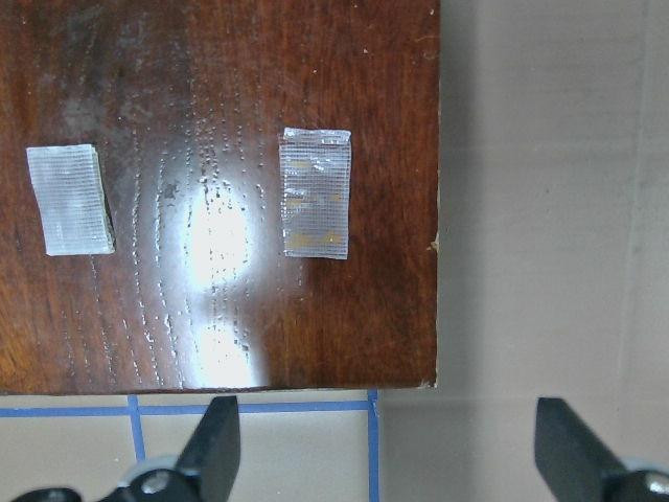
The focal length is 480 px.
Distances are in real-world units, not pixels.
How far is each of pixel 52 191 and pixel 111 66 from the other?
6.6 centimetres

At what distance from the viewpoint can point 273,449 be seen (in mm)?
489

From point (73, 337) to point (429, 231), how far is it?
18.8 cm

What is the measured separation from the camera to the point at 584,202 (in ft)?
1.42

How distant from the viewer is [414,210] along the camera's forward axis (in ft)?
0.76

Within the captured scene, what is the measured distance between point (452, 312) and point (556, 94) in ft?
0.69

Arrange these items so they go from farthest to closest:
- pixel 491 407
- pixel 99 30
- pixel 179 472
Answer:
pixel 491 407 → pixel 99 30 → pixel 179 472

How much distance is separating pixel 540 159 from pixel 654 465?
32.9cm

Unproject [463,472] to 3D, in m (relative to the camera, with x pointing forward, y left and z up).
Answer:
(0.491, -0.128, -0.222)

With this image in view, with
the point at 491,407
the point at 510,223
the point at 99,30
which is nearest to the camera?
the point at 99,30

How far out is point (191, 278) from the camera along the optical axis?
0.24 meters

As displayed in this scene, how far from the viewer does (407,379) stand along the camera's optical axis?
252mm

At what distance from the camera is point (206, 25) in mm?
217

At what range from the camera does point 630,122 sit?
418mm

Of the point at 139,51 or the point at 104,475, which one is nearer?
the point at 139,51

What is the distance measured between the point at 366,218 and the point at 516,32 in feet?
0.90

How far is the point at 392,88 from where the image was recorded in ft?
0.73

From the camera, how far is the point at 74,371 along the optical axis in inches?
9.96

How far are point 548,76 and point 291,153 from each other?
29.0 centimetres

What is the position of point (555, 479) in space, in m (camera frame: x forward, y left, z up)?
(0.132, -0.059, -0.062)

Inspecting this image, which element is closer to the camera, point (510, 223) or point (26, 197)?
point (26, 197)

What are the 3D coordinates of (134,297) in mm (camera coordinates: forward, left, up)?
(244, 102, -23)

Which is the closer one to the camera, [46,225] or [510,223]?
[46,225]
